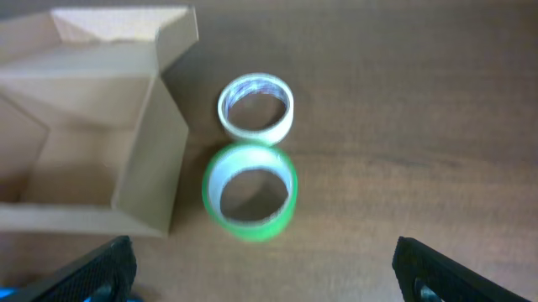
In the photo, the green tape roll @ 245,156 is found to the left of the gripper.
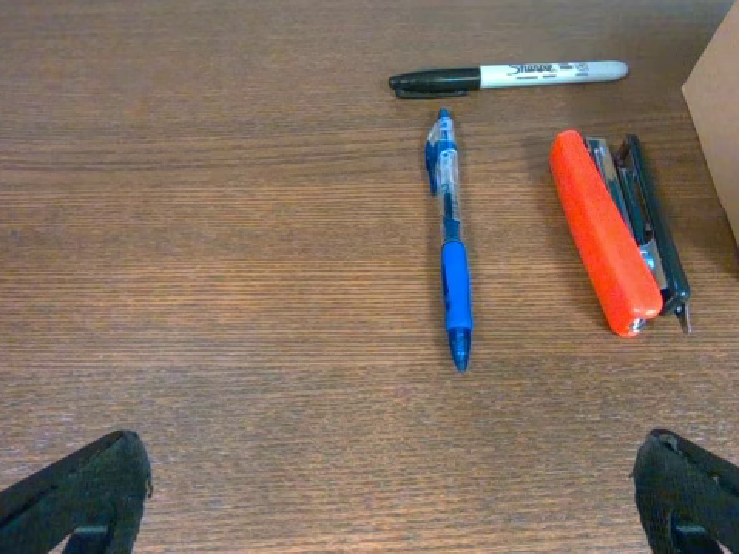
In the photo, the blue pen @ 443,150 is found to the right of the gripper.
